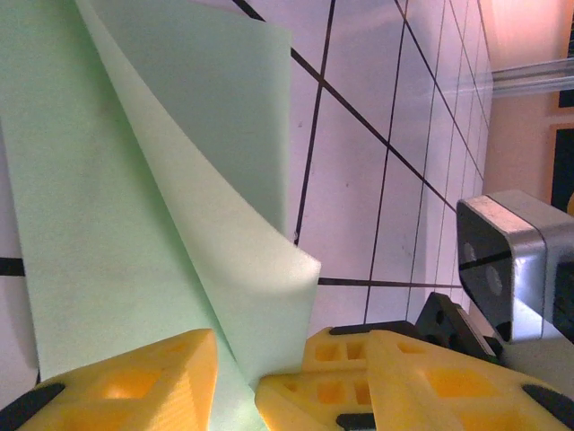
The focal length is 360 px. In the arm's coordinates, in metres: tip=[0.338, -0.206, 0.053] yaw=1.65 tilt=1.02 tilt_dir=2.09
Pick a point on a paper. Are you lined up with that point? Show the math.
Paper: pixel (114, 285)
Going straight down, the gripper lands at: (182, 313)
Offset right in the image ≈ -0.023 m
Offset up in the image ≈ 0.015 m
Image right, in the arm's axes = (cos(yaw), sin(yaw)) = (cos(1.65), sin(1.65)) = (-0.079, 0.997)
Image up, in the arm's axes = (-sin(yaw), cos(yaw)) = (-0.997, -0.079)
Move = offset right × image right + offset up × image up = -0.023 × (-0.079, 0.997) + 0.015 × (-0.997, -0.079) = (-0.013, -0.024) m
New position = tip + move = (0.338, -0.206) + (-0.013, -0.024) = (0.325, -0.230) m
Length of the move = √((-0.013)² + (-0.024)²) = 0.027 m
Lined up (within 0.02 m)? 0.027 ≥ 0.02, so no
